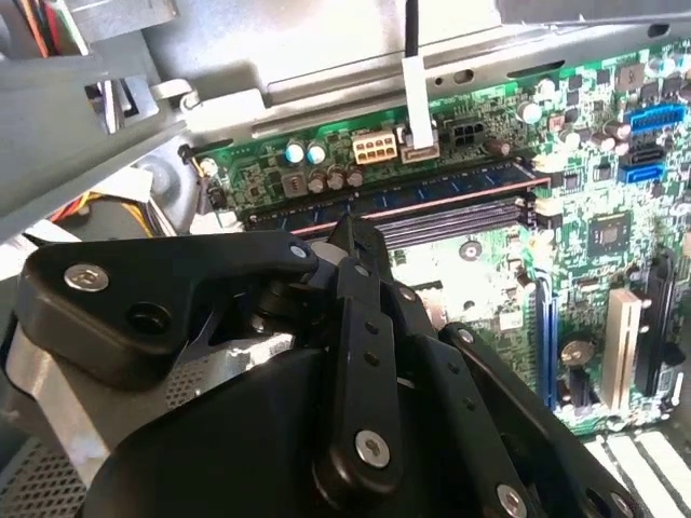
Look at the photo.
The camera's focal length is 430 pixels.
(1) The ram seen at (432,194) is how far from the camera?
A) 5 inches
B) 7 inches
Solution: B
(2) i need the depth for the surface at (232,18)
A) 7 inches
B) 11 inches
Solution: A
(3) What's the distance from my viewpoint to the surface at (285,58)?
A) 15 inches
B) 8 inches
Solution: B
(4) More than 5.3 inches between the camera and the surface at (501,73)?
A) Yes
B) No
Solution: A
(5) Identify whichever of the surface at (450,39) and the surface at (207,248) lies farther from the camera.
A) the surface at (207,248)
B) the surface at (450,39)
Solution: B
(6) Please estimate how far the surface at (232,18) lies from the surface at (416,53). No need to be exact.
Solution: 3 inches
